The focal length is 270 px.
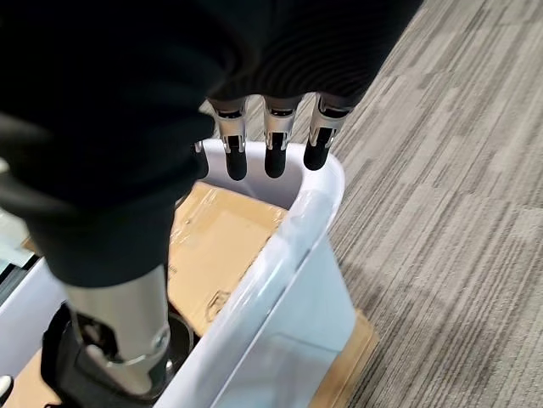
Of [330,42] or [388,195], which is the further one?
[388,195]

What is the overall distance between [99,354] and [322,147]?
5.25 inches

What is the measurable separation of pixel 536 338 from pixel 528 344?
16mm

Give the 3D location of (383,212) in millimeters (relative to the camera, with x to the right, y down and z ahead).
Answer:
(311, -13, 671)

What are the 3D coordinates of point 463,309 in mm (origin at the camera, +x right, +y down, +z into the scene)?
(359, 162, 469)

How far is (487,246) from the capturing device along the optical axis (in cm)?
51.2

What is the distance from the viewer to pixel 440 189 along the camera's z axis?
630 mm

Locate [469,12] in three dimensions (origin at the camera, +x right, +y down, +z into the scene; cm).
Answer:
(75.1, -72.8, 93.7)

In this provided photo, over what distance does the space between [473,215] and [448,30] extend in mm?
793

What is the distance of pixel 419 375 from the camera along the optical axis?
44.3 cm

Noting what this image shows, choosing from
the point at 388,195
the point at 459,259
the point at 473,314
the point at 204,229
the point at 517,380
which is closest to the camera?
the point at 204,229

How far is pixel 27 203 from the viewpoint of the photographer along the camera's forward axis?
0.159 feet

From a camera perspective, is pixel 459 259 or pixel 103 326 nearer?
pixel 103 326

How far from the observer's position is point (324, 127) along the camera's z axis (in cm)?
13.4

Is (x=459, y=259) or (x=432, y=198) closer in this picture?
(x=459, y=259)

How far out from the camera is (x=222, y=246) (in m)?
0.27

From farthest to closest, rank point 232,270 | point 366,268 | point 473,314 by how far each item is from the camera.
point 366,268, point 473,314, point 232,270

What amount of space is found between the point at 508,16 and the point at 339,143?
0.67 m

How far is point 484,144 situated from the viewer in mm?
643

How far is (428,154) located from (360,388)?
1.918 ft

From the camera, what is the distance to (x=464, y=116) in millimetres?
719

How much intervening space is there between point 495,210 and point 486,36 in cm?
67.7

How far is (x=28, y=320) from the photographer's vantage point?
0.40m
